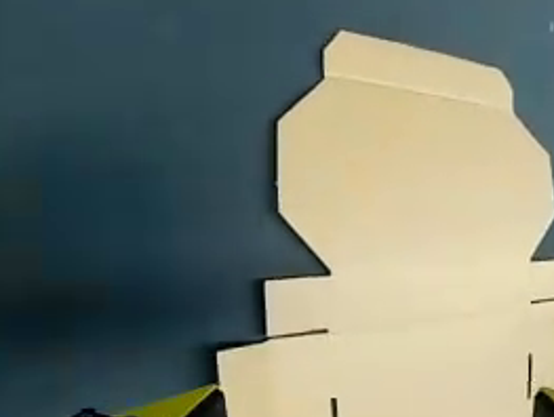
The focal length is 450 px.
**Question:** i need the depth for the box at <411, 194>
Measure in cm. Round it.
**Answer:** That's 32 cm.

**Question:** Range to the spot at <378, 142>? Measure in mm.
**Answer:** About 315 mm from the camera.

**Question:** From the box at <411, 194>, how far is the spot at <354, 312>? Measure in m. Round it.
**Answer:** Close to 0.10 m.

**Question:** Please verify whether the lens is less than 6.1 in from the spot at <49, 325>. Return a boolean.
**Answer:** False

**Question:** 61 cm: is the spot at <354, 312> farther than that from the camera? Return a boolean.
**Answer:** False

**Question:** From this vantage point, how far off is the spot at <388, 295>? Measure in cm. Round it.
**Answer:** 30 cm or so.

